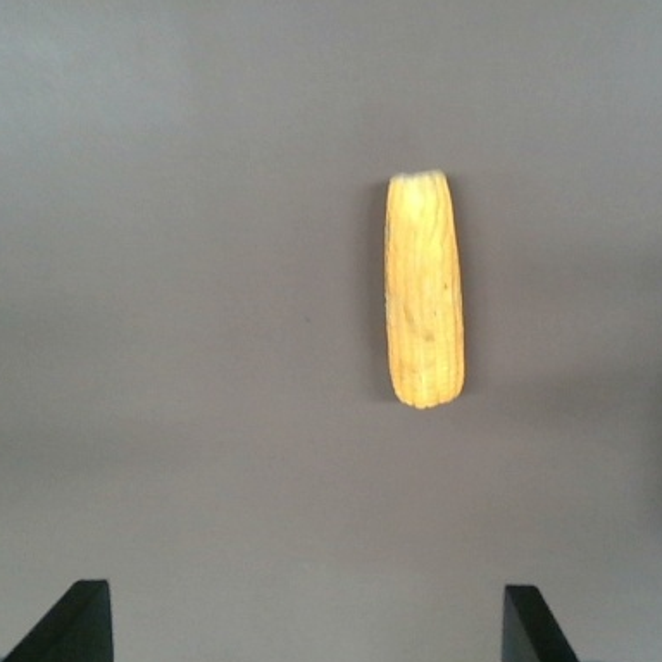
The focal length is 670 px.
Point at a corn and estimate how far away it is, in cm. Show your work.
Position in the image: (419, 235)
Opposite edges: (416, 175), (429, 406)
Size in the image = sqrt((429 - 416)^2 + (406 - 175)^2) = 231 px
Actual size ≈ 15.0 cm
Distance from the camera = focal length * actual size / size in the image = 670 * 15.0 / 231 = 43.5 cm
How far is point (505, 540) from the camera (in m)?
0.53
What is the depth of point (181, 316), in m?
0.48
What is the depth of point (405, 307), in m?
0.43
